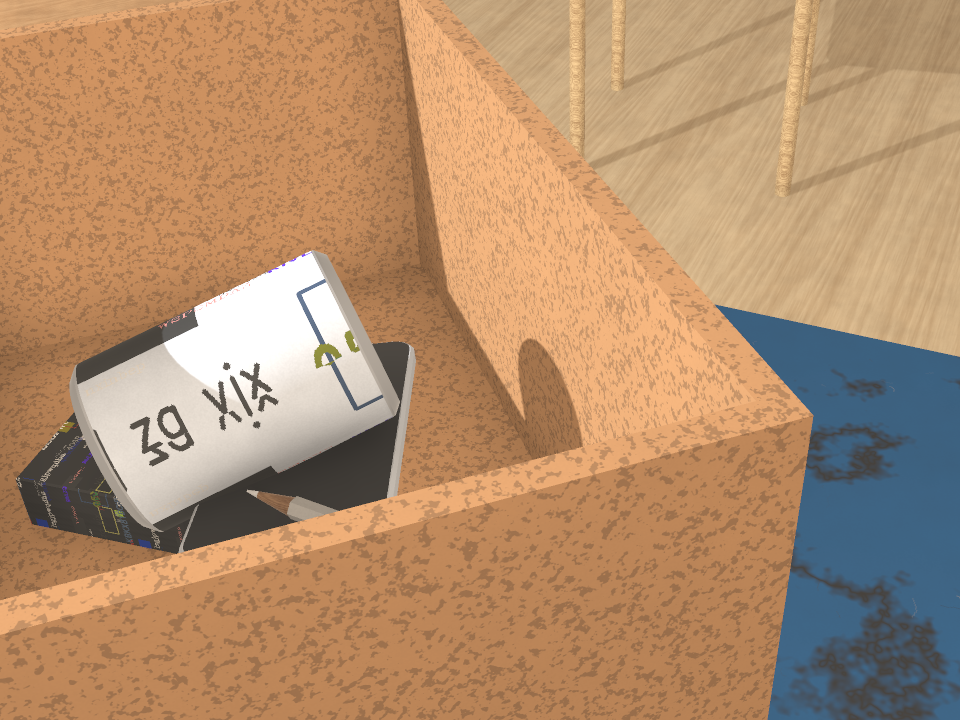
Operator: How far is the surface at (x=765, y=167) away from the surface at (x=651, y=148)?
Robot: 22 centimeters.
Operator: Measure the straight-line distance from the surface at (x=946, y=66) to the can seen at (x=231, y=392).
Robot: 252 centimeters.
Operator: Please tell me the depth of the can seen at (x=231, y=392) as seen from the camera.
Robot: 46 centimeters.
